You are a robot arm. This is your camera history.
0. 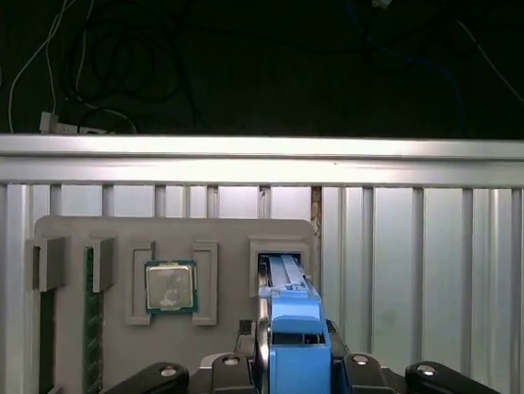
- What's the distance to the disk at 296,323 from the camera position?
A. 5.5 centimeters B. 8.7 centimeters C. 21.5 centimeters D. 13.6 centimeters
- D. 13.6 centimeters
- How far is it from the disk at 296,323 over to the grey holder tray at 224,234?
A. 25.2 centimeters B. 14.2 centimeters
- B. 14.2 centimeters
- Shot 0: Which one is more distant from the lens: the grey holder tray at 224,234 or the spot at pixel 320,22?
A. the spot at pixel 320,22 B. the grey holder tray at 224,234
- A. the spot at pixel 320,22
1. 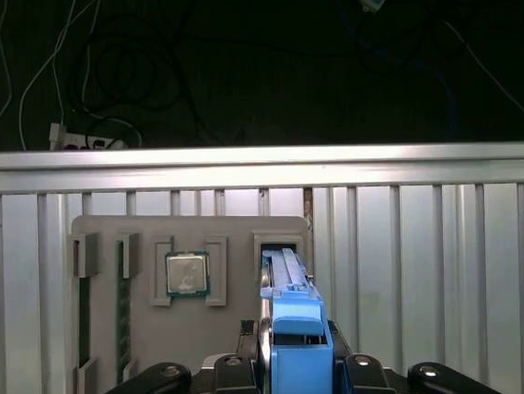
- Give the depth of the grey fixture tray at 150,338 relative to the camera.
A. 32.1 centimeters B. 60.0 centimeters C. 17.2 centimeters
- A. 32.1 centimeters
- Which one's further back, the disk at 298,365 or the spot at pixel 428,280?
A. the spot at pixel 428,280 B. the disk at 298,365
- A. the spot at pixel 428,280
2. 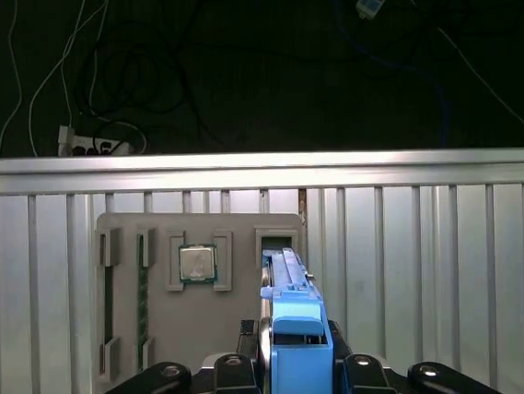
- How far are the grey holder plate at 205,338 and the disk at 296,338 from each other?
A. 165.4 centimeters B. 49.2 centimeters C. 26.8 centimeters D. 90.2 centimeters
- C. 26.8 centimeters
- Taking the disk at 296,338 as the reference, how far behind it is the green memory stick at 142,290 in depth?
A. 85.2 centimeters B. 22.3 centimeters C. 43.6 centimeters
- B. 22.3 centimeters
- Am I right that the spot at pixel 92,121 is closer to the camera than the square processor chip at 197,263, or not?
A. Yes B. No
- B. No
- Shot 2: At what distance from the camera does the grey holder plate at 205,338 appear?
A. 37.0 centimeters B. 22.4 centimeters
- A. 37.0 centimeters
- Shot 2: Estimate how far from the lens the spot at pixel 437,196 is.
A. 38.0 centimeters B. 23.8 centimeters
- A. 38.0 centimeters
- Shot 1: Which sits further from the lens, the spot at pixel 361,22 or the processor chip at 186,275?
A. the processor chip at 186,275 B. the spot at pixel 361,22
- B. the spot at pixel 361,22
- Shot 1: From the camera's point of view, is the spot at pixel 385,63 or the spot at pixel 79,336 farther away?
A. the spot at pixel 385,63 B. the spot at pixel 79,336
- A. the spot at pixel 385,63
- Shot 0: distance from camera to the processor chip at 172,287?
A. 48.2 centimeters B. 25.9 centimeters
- B. 25.9 centimeters
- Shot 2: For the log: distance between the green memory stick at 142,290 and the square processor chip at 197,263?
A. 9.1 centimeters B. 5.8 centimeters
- B. 5.8 centimeters
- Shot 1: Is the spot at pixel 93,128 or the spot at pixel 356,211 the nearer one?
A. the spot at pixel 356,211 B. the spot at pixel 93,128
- A. the spot at pixel 356,211
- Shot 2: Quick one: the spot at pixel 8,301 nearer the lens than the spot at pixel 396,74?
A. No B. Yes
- B. Yes
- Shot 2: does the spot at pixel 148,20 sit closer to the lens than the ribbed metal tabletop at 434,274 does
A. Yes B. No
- B. No
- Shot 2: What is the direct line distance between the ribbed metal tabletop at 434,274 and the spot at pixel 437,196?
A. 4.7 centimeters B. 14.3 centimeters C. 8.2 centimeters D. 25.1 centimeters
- C. 8.2 centimeters
